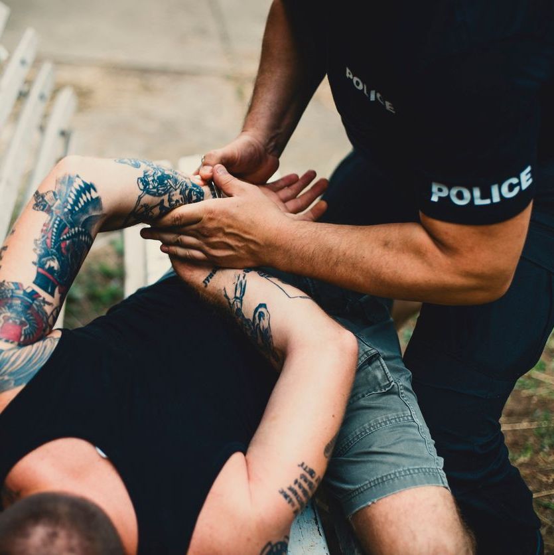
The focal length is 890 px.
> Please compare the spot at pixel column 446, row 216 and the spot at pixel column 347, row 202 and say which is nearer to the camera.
The spot at pixel column 446, row 216.
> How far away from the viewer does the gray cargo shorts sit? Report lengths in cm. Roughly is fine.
118 cm.
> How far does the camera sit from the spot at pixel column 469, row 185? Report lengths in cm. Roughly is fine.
104 cm.
